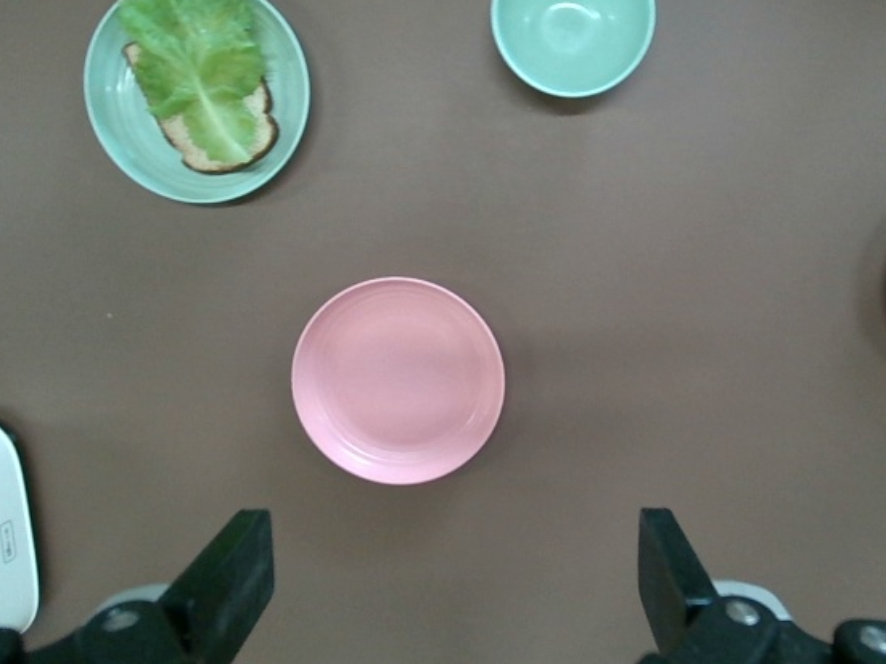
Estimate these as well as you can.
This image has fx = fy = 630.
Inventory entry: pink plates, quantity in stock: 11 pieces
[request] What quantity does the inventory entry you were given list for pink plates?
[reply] 11 pieces
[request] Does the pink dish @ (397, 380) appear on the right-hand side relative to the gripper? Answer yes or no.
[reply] no
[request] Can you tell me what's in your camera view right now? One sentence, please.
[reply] I see a brown surface with an empty pink plate in the middle, a mint green plate holding bread and lettuce, an empty mint green dish, part of a white object at the left edge, and dark gripper fingers at the bottom.
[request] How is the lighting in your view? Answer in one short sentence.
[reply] The lighting is fairly even, with soft shadows around the dishes.
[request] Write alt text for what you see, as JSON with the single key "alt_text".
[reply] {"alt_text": "Top-down view of a pink plate on a brown surface, with bread and lettuce on a mint green plate and an empty mint green dish nearby."}
